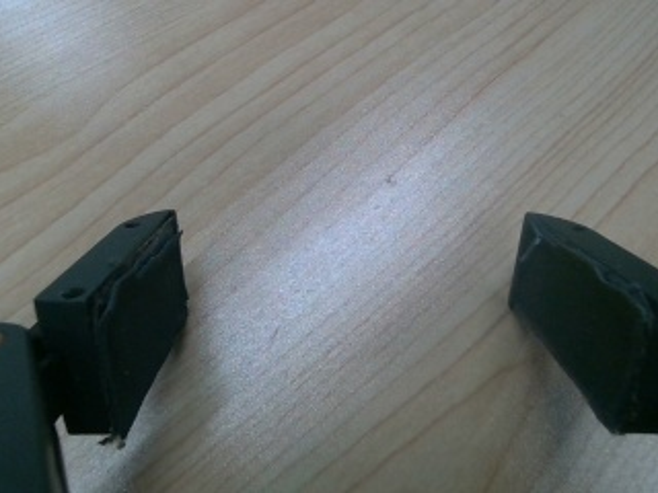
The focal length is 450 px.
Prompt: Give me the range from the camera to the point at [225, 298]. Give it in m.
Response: 0.105

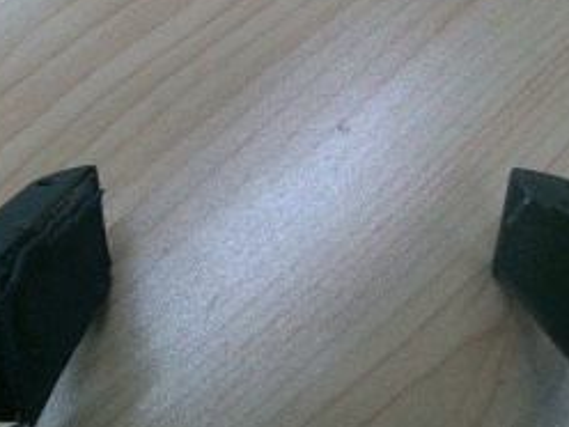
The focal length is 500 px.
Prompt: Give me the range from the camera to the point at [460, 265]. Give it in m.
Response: 0.106

